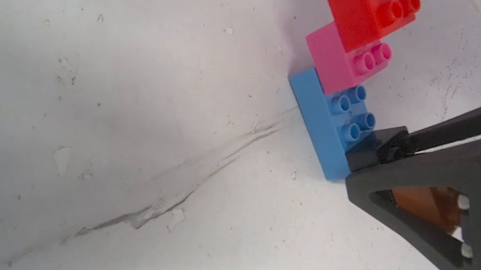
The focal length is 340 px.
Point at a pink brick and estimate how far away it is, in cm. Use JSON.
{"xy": [342, 68], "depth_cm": 17.4}
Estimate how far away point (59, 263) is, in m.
0.133
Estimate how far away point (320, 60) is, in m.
0.181
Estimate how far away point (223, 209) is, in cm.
16.9
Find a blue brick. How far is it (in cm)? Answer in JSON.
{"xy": [339, 122], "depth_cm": 19.2}
